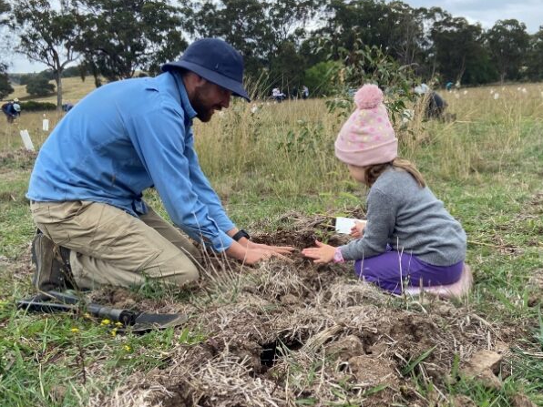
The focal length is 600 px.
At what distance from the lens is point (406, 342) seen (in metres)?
2.03

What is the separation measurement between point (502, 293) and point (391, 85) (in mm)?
4077

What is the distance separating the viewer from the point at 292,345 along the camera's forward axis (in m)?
2.14

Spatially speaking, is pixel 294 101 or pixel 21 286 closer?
pixel 21 286

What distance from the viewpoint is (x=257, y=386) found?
5.89 feet

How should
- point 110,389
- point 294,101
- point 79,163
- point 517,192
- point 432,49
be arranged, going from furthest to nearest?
point 432,49 > point 294,101 > point 517,192 > point 79,163 > point 110,389

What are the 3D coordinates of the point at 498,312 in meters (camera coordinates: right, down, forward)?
(0.96, 0.46, 2.51)

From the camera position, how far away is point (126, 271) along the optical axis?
3.05 metres

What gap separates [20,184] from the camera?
666cm

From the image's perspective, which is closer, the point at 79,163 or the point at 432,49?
the point at 79,163

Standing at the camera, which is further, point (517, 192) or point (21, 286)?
point (517, 192)

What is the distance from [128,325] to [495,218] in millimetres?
2795

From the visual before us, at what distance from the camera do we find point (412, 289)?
2.58m

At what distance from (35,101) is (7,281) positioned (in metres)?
42.8

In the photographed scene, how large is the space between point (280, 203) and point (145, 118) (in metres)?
2.46

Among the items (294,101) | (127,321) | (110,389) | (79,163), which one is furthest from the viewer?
(294,101)

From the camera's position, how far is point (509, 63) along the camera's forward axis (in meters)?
52.4

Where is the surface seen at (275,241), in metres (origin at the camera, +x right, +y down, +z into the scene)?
(0.02, 0.22, 3.45)

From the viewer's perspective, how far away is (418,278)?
8.71 ft

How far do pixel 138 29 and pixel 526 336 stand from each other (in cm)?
3894

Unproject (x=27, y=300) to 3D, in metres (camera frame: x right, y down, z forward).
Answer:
(-1.15, 0.46, 2.81)

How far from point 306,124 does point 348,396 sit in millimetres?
4906

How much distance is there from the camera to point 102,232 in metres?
3.00
